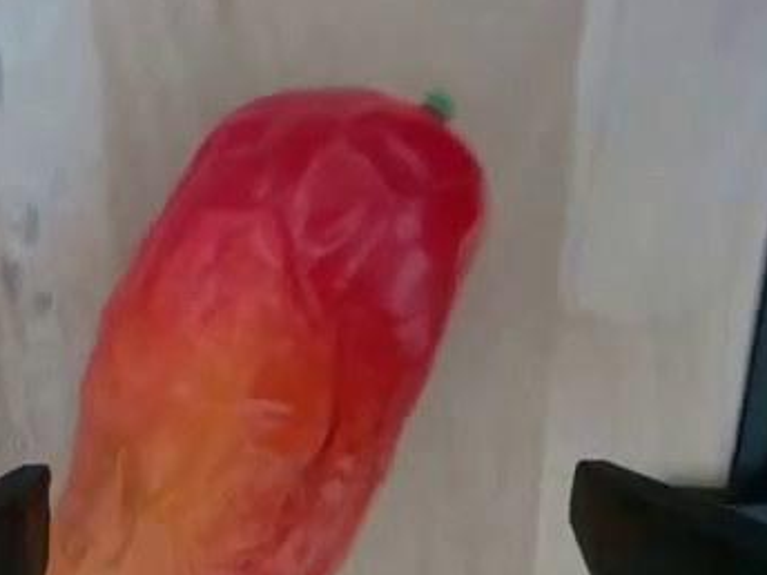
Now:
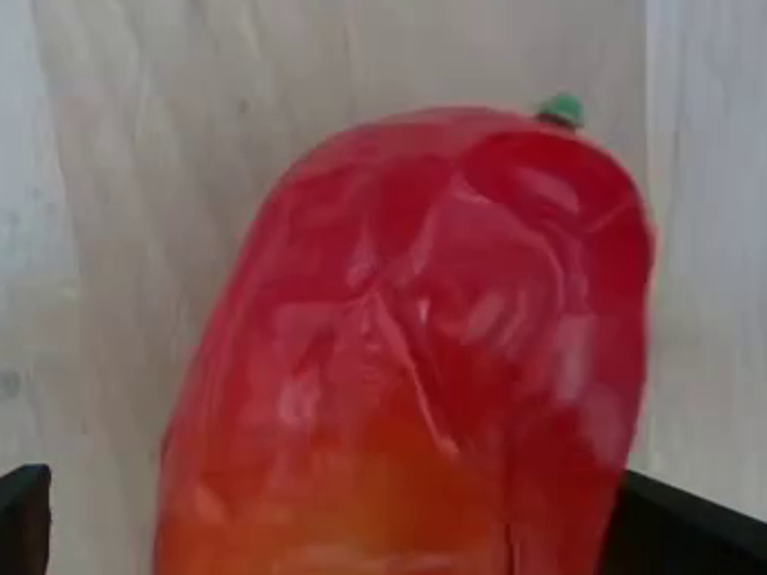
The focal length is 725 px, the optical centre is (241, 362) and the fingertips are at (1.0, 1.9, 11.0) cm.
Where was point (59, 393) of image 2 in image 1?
[82, 314]
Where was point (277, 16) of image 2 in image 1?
[287, 14]
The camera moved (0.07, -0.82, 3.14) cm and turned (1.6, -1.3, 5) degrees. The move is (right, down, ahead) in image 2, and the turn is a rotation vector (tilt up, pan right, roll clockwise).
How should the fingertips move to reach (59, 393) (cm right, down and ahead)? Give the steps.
Same point in image 1: (82, 314)
Lens distortion: small
Corrected for the turn = (82, 314) rotated by (-1.6, 1.3, -5) degrees = (97, 348)
Shift in y = 348 - 393 = -45 px
Pixels from centre = 348 - 362 = -14 px
Depth = (focal length · move down - pixels from centre · move ahead) / shift = (725 · (-0.82) - (-14) · 3.14) / (-45) = (-594.5 - (-43.96)) / (-45) = -550.54 / (-45) = 12.2 cm
Right of the camera = (x - centre x) · depth / focal length = (59 - 241) · 12.2 / 725 = -3.1 cm
Down from the camera = (y - centre y) · depth / focal length = (393 - 362) · 12.2 / 725 = 0.5 cm
From the fingertips = (right, down, depth) - fingertips = (-3.1, 0.5, 12.2) - (1.0, 1.9, 11.0) = (-4.1, -1.4, 1.2) cm
Would closing now pinch that exact spot? no
